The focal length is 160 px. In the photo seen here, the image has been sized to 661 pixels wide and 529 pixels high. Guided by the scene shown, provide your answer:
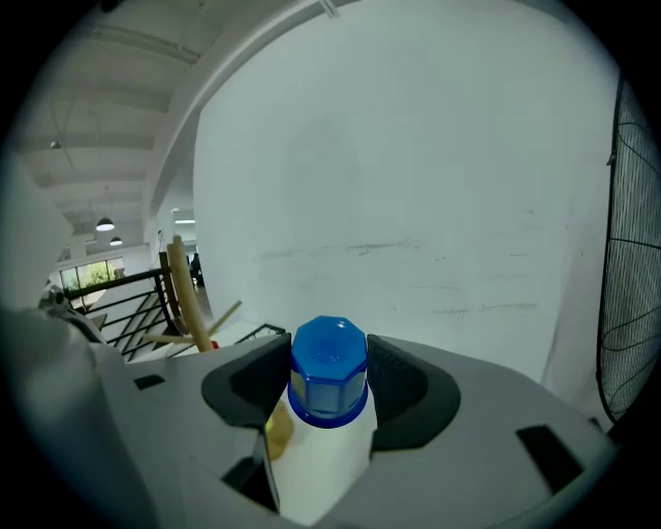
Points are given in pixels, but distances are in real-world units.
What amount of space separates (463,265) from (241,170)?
0.748 metres

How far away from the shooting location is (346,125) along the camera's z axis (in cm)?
31.1

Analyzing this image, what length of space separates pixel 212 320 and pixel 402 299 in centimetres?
321.1

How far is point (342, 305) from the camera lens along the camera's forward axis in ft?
1.334

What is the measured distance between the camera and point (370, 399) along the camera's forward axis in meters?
0.232

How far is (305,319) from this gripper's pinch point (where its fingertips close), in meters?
0.399

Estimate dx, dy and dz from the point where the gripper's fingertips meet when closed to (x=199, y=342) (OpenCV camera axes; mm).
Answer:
(-163, 51, 47)

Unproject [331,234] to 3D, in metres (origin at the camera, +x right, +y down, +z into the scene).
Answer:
(0.001, -0.071, 0.386)

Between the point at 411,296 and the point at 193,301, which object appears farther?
the point at 411,296

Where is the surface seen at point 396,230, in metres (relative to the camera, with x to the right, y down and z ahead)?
(0.140, -0.067, 0.316)

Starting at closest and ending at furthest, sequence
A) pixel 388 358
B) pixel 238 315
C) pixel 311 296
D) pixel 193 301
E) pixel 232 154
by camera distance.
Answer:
1. pixel 388 358
2. pixel 193 301
3. pixel 311 296
4. pixel 232 154
5. pixel 238 315

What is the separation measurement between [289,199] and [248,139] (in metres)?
0.343

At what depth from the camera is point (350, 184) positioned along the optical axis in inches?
13.36

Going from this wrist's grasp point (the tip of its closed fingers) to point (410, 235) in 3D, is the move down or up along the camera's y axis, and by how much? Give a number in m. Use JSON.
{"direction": "up", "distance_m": 0.110}

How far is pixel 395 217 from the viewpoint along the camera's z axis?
0.312 meters

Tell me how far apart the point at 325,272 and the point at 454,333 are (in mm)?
354

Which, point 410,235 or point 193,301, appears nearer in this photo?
point 193,301

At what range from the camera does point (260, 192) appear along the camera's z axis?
18.47 inches

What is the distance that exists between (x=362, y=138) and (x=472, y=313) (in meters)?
0.469

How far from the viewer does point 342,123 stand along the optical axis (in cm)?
31.4

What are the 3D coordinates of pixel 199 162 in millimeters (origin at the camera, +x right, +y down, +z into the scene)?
(-780, -593, 670)

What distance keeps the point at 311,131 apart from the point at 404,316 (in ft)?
1.760

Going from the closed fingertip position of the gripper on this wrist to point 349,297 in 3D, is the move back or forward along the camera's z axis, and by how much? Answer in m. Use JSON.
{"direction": "forward", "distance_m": 0.286}

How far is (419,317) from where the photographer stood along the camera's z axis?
0.321 metres

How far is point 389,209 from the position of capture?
313mm

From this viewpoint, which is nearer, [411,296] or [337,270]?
[411,296]

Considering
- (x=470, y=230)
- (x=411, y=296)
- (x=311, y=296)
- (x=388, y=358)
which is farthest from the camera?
(x=311, y=296)
